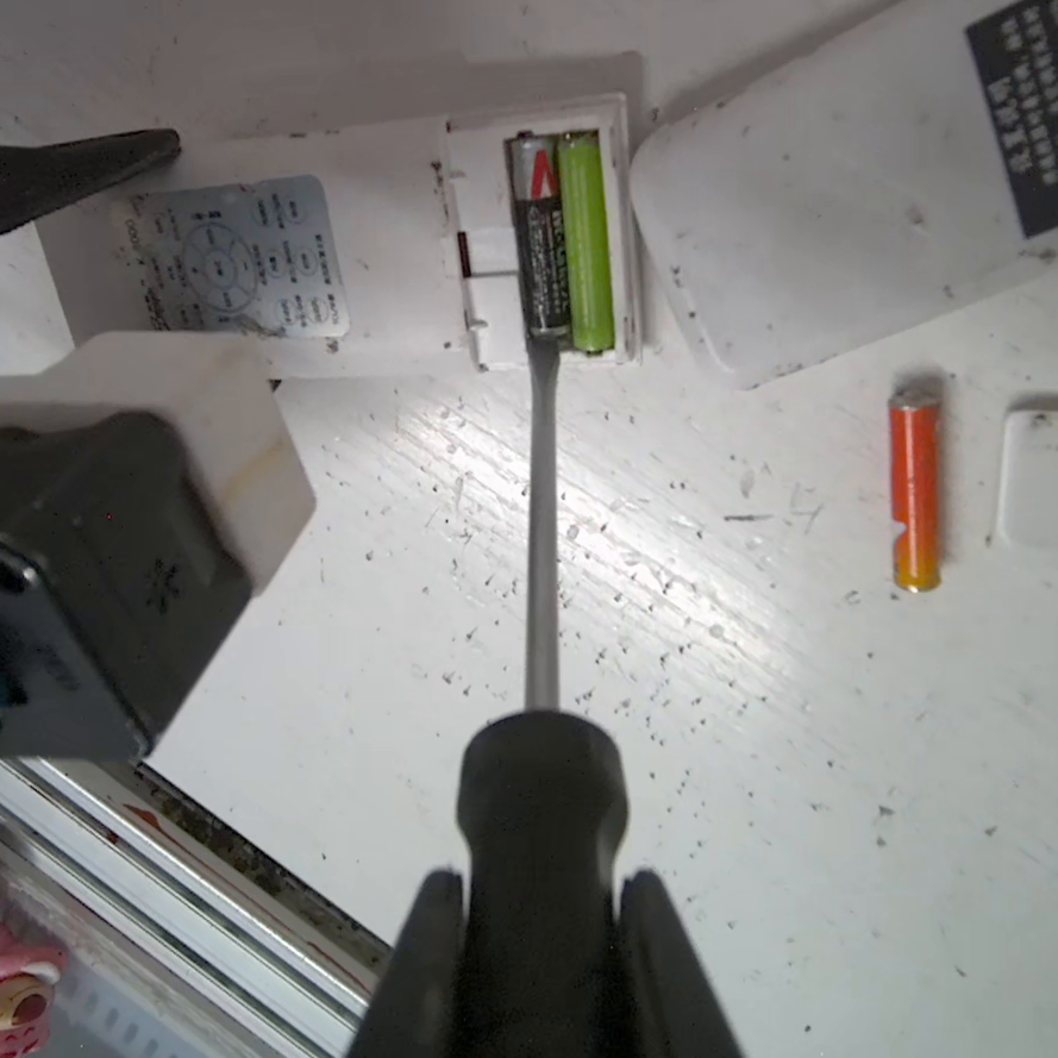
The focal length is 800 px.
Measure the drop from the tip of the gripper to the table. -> About 11.9 cm
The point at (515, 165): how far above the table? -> About 1.7 cm
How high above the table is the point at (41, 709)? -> About 12.9 cm
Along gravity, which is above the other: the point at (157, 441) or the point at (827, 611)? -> The point at (157, 441)
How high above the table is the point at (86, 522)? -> About 12.6 cm
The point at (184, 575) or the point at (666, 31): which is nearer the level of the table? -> The point at (666, 31)
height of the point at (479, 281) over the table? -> About 1.7 cm
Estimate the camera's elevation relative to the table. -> About 18.7 cm
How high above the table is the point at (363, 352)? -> About 1.6 cm
